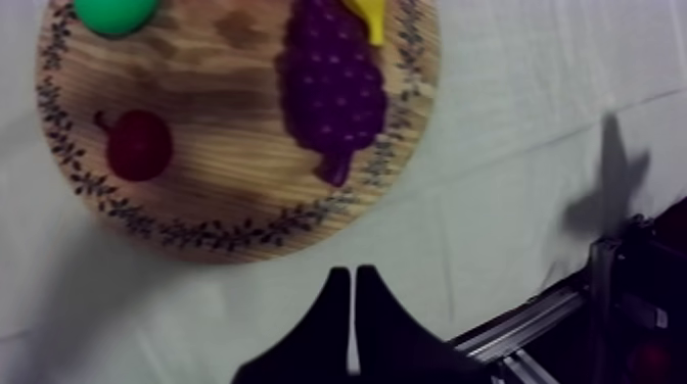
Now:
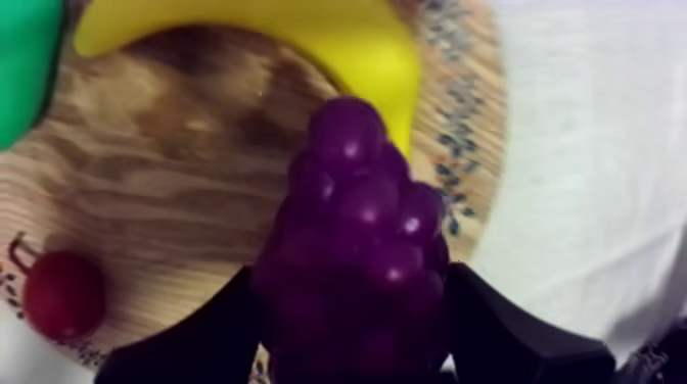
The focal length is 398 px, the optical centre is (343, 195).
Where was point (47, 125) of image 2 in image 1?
[147, 29]
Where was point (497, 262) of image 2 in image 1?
[451, 129]
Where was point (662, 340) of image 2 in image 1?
[618, 236]
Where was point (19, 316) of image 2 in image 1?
[80, 190]
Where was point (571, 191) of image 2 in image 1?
[494, 80]
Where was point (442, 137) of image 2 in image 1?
[400, 33]
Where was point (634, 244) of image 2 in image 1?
[559, 130]
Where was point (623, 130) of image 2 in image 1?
[523, 41]
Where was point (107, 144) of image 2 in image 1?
[192, 40]
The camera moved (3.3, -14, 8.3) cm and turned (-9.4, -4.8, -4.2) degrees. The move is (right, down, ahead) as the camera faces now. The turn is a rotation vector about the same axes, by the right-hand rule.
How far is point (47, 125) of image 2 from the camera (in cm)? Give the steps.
Match in image 1: (147, 29)
Lens distortion: too large to triangulate
Depth by eye ~ 15.7 cm
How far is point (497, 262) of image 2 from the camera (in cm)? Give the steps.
Match in image 1: (451, 129)
Lens distortion: too large to triangulate
Depth by eye ~ 22.1 cm
